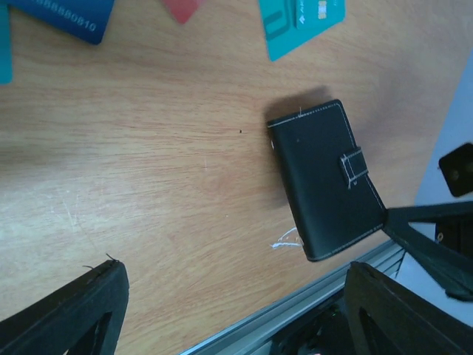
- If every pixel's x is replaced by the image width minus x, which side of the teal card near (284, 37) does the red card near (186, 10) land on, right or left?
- Right.
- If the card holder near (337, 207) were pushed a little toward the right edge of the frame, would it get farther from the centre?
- Yes.
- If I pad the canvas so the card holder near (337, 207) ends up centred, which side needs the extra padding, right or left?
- Right.
